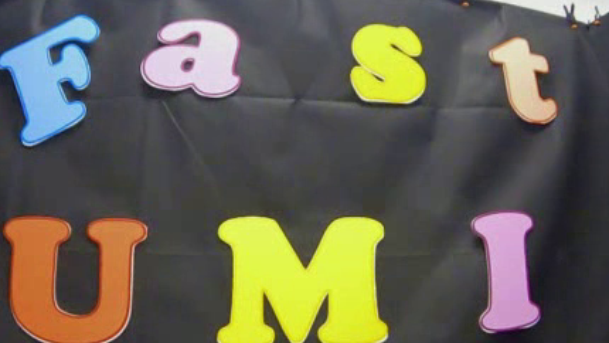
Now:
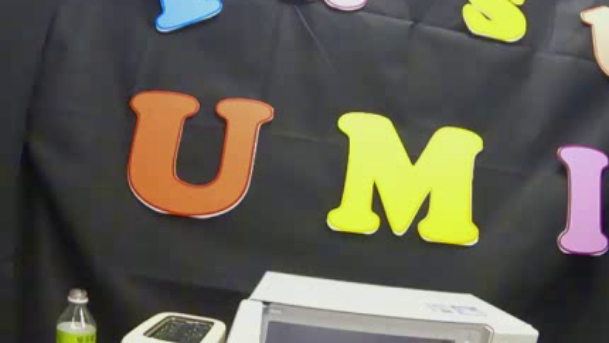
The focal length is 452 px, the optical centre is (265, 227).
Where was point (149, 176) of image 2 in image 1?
[31, 308]
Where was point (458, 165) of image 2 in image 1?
[357, 259]
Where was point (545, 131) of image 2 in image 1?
[456, 200]
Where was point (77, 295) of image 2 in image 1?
out of view
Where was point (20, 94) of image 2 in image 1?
out of view
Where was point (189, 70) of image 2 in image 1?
[58, 188]
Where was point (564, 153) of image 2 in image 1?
[479, 224]
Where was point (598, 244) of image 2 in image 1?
[527, 316]
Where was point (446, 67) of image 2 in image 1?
[336, 146]
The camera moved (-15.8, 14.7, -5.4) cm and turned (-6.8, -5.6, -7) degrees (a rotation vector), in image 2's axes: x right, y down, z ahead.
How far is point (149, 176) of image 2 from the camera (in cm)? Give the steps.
Same point in image 1: (31, 308)
Lens distortion: too large to triangulate
Depth by eye ≈ 91.8 cm
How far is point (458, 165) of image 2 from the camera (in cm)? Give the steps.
Same point in image 1: (357, 259)
Lens distortion: too large to triangulate
Depth by eye ≈ 92.1 cm
